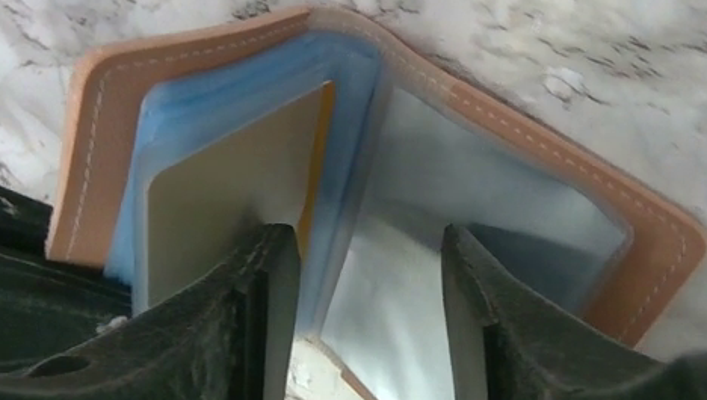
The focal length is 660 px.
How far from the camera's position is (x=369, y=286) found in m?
0.18

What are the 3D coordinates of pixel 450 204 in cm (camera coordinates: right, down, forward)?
(2.3, 0.1, 15.1)

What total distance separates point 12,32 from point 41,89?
0.03 meters

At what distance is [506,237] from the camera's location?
0.14 m

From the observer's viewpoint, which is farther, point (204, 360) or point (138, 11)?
point (138, 11)

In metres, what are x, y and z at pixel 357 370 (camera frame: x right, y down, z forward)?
(0.001, 0.050, 0.198)

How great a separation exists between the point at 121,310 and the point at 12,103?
190mm

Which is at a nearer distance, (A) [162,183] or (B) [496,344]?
(B) [496,344]

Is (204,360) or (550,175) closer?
(204,360)

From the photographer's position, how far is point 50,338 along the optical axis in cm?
13.4

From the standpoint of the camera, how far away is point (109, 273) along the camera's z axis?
13.2 centimetres

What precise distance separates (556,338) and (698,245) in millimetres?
54

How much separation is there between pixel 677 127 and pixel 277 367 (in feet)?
0.28

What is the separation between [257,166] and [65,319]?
0.155ft

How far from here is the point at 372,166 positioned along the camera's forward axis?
16.3cm

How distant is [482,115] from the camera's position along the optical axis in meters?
0.14

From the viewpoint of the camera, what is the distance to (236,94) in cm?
12.8

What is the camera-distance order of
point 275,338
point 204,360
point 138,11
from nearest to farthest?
point 204,360, point 275,338, point 138,11

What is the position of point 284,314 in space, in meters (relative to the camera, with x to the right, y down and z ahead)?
(-0.013, 0.022, 0.130)

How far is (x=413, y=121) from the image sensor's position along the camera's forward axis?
15.0 centimetres

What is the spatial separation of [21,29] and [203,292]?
0.20 metres

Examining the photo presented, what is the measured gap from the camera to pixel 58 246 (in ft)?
0.41

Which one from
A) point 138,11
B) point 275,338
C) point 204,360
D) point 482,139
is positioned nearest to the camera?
point 204,360
